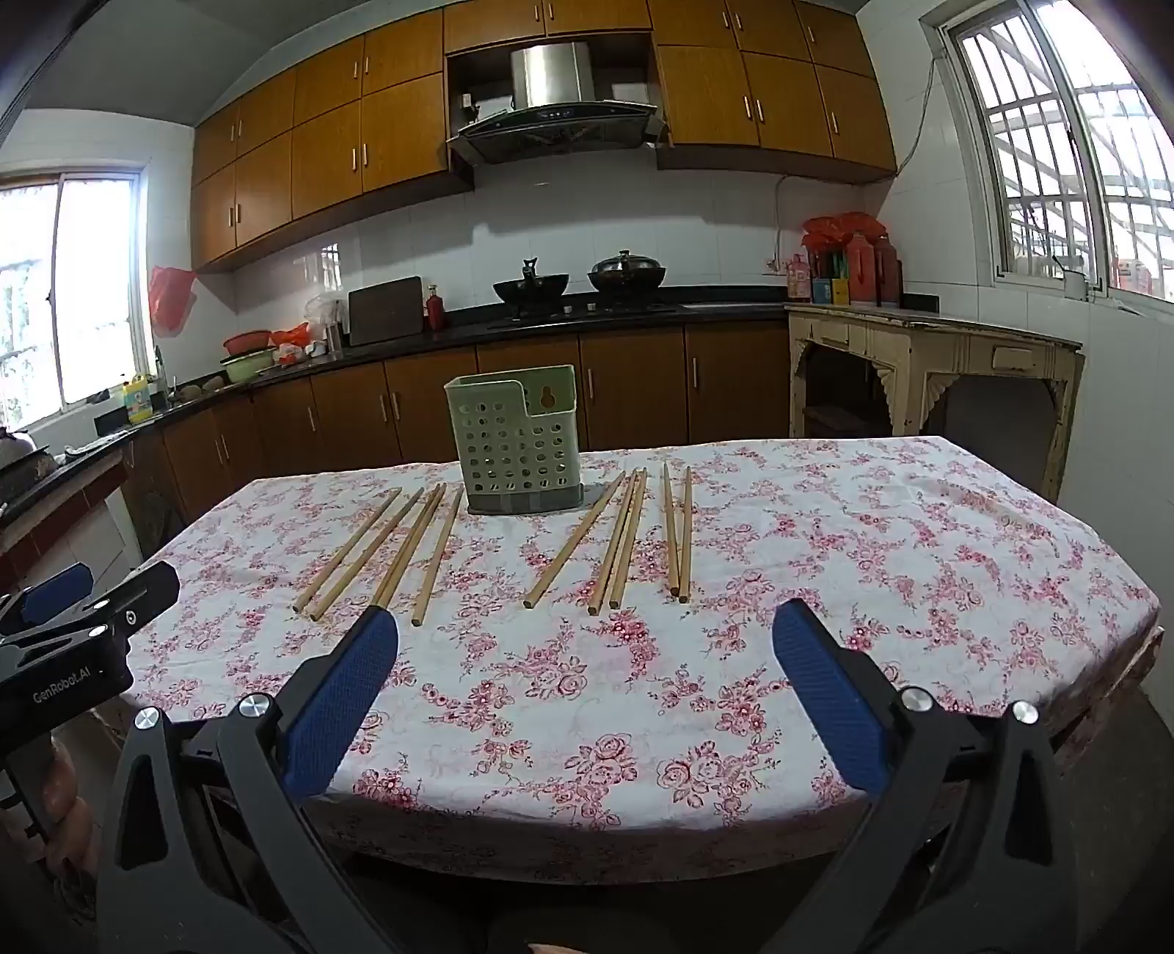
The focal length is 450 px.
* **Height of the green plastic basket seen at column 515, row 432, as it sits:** 14.1 cm
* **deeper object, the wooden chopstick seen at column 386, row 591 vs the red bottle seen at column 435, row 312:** The red bottle
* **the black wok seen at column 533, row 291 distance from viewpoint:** 167.9 cm
